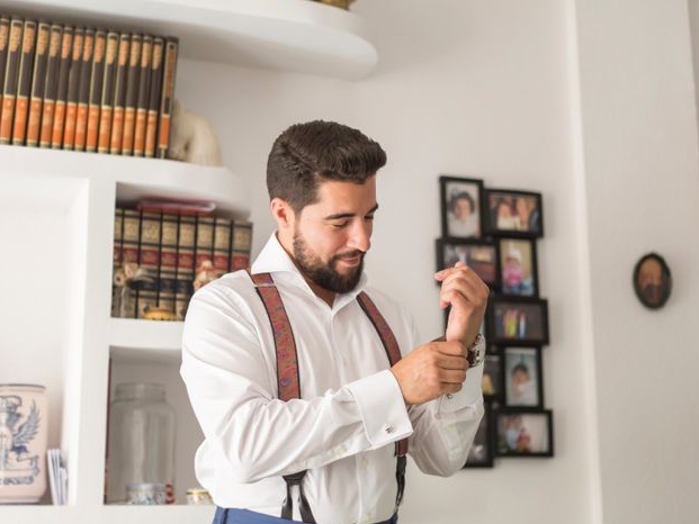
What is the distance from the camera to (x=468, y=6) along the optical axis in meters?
3.37

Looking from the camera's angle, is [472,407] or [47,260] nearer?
[472,407]

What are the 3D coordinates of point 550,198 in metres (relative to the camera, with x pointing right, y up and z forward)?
(0.58, 0.18, 3.35)

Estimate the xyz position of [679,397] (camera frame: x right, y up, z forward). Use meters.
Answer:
(0.94, -0.39, 3.32)

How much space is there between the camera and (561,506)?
3.19 m

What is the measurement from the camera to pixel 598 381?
3231 mm

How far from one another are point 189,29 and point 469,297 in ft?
3.97

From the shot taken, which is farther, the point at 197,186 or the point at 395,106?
the point at 395,106

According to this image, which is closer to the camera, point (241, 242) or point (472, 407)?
point (472, 407)

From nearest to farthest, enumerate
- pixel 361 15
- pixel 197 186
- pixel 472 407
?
pixel 472 407
pixel 197 186
pixel 361 15

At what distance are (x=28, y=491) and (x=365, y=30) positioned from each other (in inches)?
54.4

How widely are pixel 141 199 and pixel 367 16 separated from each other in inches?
34.8

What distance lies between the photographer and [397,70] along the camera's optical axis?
3.25 metres

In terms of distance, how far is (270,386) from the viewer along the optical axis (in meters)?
2.05

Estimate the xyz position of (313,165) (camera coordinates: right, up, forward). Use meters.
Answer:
(-0.07, 0.18, 2.15)

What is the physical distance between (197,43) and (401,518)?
133cm

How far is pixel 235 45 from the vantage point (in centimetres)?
296

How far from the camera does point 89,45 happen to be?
2.72m

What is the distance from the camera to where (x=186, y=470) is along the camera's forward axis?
9.52 ft

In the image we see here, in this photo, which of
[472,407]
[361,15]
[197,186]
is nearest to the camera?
[472,407]

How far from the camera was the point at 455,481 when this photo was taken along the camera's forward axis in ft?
10.2

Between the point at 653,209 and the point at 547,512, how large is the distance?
3.05 feet

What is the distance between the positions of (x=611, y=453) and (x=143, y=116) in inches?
61.9
